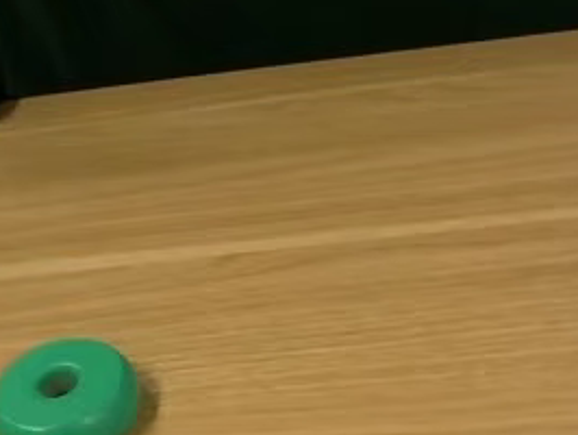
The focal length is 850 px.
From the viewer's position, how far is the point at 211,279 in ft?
1.305

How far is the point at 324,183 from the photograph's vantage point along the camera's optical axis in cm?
46.4

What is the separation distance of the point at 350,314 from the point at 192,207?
0.128 m

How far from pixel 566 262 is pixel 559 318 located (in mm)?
41

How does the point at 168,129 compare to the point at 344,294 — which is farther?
the point at 168,129

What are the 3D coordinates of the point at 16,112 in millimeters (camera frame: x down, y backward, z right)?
(-76, -593, -197)

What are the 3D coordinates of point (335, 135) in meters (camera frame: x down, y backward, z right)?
(-0.049, -0.512, 0.027)

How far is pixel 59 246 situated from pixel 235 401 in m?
0.157

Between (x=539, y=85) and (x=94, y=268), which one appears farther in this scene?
(x=539, y=85)

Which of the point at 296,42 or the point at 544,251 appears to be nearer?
the point at 544,251

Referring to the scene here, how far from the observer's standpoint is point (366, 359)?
1.124ft

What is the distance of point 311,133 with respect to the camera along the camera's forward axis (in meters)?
0.517

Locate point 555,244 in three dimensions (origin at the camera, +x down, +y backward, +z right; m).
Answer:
(0.012, -0.398, 0.119)

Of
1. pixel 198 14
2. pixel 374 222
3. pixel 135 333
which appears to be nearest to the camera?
pixel 135 333

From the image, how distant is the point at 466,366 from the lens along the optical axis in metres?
0.334

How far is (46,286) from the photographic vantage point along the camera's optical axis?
404mm

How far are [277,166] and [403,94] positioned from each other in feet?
0.372

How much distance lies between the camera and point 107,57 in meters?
0.716

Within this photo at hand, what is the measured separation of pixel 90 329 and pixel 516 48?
0.367m

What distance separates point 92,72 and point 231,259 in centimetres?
37.4

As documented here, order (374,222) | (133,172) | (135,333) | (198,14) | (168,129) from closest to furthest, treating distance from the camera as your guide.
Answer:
(135,333) < (374,222) < (133,172) < (168,129) < (198,14)

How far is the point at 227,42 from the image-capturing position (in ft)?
2.341

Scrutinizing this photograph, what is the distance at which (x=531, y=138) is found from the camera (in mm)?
485
